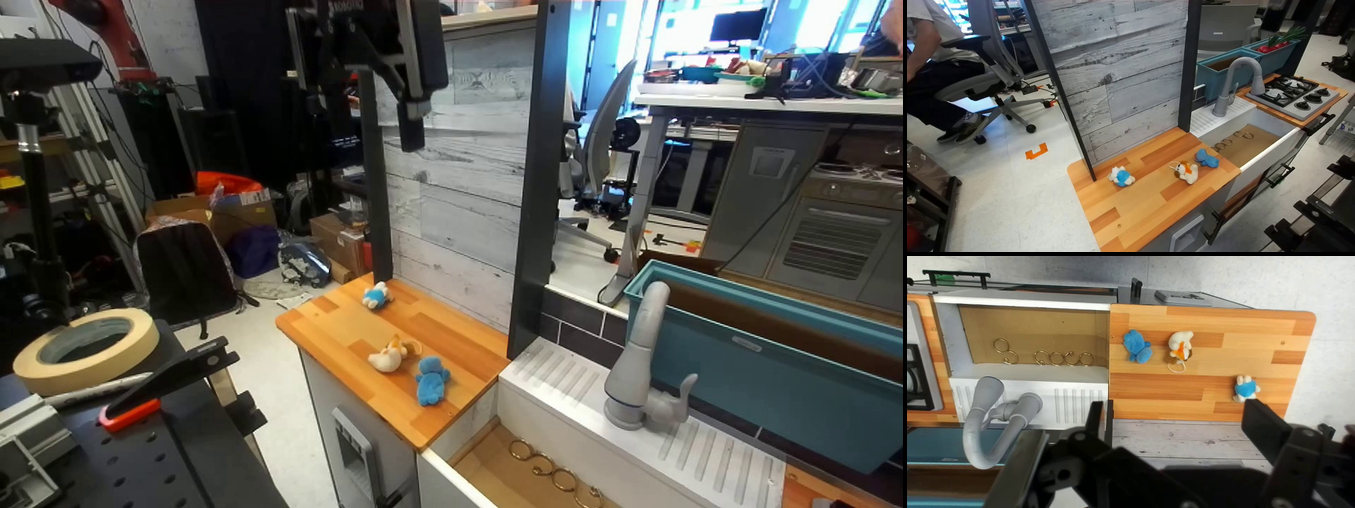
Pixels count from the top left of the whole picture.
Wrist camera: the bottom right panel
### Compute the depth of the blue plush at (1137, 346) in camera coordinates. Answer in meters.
It's roughly 0.494 meters from the lens.

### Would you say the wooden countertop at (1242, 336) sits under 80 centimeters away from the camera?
yes

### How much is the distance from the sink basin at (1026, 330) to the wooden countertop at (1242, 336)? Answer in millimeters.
roughly 472 millimeters

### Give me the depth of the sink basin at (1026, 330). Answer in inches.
23.0 inches from the camera.

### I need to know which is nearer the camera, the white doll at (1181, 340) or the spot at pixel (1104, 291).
The nearer one is the white doll at (1181, 340).

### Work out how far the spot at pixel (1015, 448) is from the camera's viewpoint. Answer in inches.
I'd say 4.1 inches.

